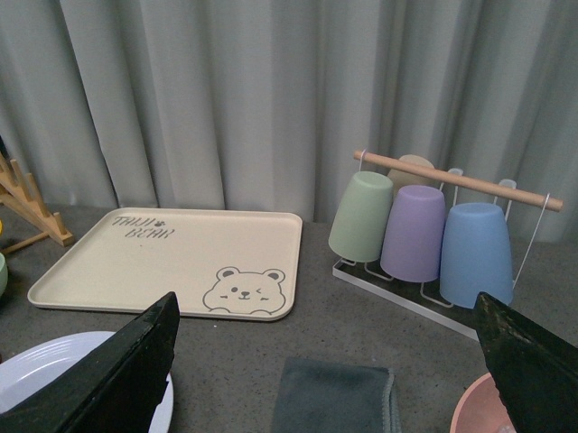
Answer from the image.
> Measure how far the plate at pixel x=32, y=369 sits above or below the gripper's centerline in the wrist view. (in mm) Use signs: + is down.
+267
> Going 300mm along the direction the fingers point: short of the plate at pixel x=32, y=369 still? Write 1 for yes and 0 for no.
0
> In order to align with the plate at pixel x=32, y=369, should the arm translate left or right?
left
